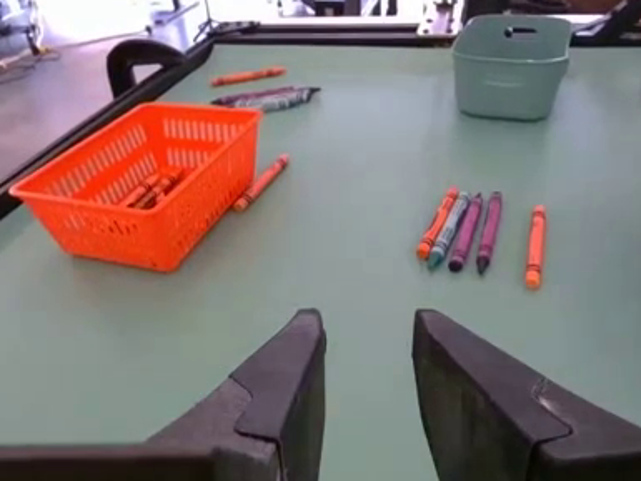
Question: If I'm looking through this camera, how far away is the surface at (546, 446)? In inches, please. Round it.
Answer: 2 inches

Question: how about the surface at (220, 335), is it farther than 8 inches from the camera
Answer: yes

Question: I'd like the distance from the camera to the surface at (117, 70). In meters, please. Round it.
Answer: 0.64 meters

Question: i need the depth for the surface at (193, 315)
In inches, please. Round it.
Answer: 12 inches

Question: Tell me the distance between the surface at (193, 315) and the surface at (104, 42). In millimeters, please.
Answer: 3364 millimeters

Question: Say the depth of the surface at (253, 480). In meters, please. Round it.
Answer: 0.05 meters

